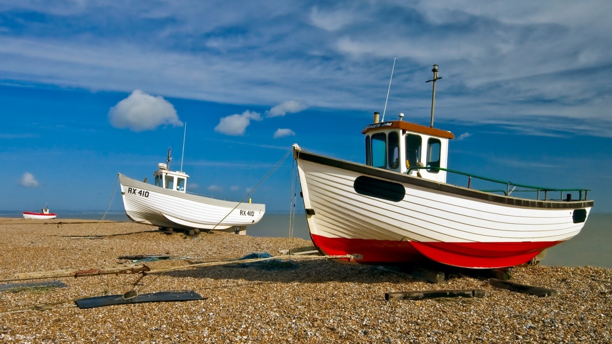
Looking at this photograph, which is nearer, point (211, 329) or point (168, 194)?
point (211, 329)

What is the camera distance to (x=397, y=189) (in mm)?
6840

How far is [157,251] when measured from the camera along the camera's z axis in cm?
1296

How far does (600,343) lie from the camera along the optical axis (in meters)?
4.69

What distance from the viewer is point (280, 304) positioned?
6059 millimetres

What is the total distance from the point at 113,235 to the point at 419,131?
642 inches

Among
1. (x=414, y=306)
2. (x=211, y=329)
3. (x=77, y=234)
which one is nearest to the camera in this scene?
(x=211, y=329)

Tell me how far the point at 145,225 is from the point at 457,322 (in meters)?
24.7

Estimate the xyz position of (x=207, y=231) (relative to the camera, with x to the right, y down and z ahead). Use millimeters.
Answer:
(-4896, 2945, 20016)

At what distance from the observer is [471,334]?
4816 millimetres

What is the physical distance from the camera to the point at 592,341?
4746 mm

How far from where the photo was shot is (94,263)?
34.0 ft

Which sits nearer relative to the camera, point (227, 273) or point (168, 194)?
point (227, 273)

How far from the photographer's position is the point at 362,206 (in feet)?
22.7

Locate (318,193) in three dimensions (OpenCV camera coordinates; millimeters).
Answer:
(214, 391, 7180)

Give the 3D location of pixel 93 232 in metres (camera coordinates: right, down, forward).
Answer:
(-12.09, 3.42, 22.95)

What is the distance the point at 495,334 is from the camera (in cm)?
485

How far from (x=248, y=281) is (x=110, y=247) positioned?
804 centimetres

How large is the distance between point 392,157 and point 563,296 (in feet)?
12.4

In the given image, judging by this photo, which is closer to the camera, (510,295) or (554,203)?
(510,295)

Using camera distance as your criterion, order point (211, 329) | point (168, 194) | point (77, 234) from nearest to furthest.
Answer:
point (211, 329) < point (168, 194) < point (77, 234)

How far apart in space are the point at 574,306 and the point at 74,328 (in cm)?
702

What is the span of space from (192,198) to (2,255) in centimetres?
785
